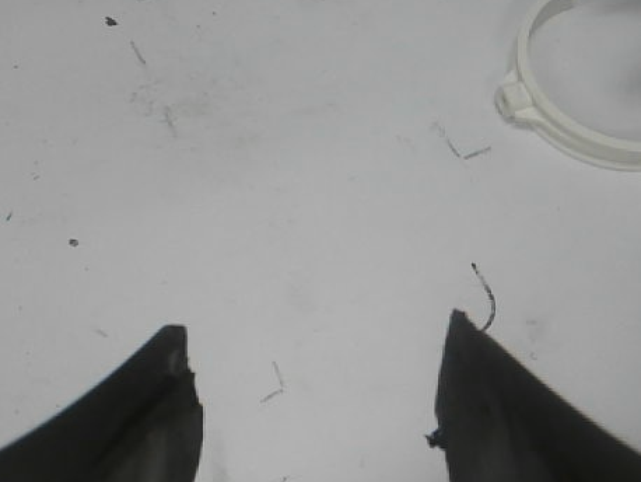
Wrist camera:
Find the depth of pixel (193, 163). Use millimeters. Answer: ~370 mm
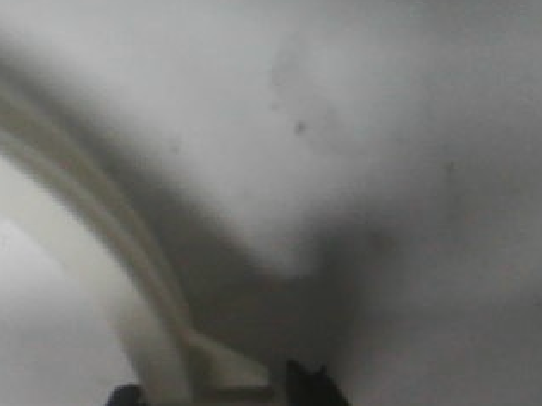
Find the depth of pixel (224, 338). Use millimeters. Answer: ~130 mm
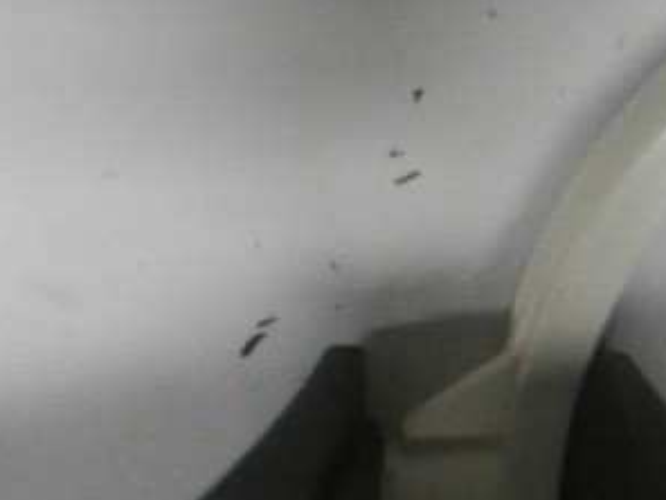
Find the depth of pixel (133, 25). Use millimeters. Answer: ~121 mm
